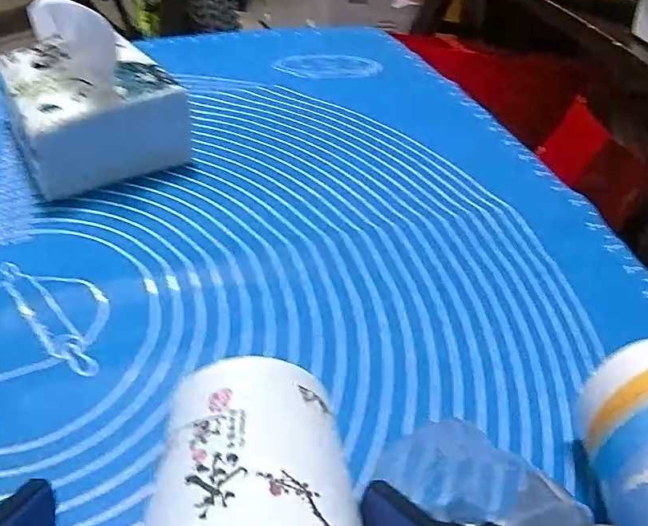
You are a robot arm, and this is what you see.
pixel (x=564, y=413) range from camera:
9.2 inches
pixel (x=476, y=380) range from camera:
9.5 inches
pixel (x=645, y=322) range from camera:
11.2 inches
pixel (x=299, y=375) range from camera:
6.5 inches
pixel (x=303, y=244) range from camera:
11.6 inches
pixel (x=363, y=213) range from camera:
12.7 inches
